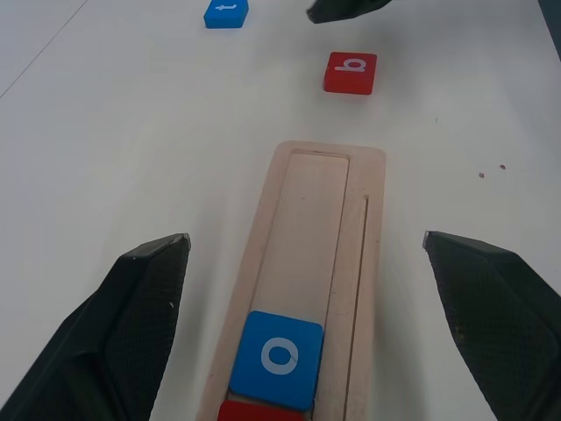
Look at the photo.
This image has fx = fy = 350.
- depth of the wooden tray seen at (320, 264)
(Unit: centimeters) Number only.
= 13.8
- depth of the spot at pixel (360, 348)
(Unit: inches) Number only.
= 4.7
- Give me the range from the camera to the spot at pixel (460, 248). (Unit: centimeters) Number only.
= 8.5
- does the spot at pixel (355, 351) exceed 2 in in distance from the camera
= Yes
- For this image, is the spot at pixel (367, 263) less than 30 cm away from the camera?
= Yes
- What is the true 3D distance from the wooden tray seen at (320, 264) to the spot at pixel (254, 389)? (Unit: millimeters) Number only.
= 52
